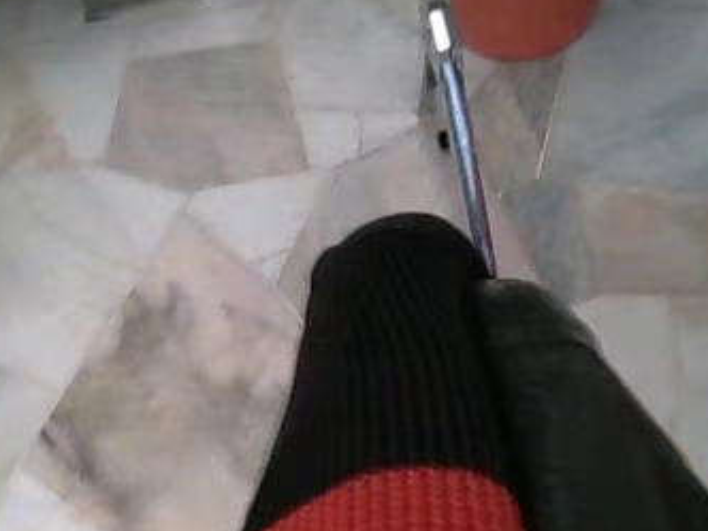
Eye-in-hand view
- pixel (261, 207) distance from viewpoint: 107.8 cm
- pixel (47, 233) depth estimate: 112.2 cm
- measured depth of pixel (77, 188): 115.2 cm
